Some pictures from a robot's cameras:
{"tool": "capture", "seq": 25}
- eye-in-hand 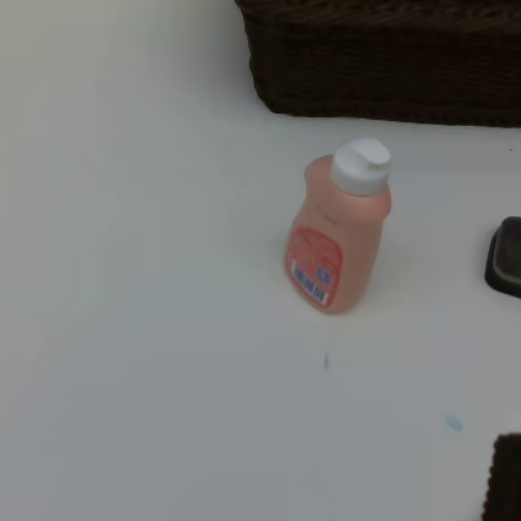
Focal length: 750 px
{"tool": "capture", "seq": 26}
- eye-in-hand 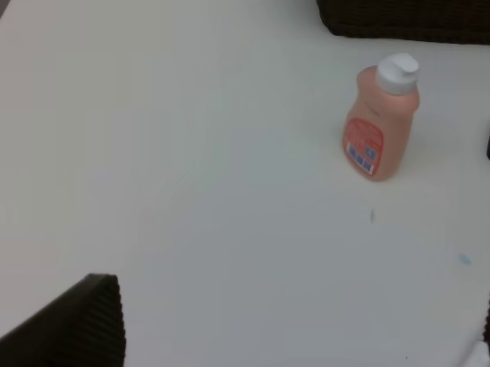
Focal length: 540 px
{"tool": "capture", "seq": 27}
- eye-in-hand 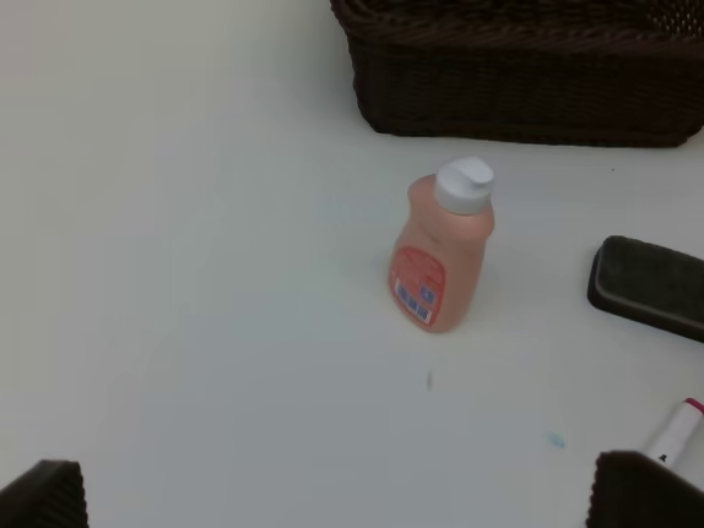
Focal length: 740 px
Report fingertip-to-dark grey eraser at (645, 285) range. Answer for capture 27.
~36.6 centimetres
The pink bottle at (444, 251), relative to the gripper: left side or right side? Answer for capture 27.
right
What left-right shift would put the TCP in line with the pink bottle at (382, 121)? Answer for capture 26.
5.9 centimetres to the right
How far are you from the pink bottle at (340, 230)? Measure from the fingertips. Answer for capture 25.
~25.2 centimetres
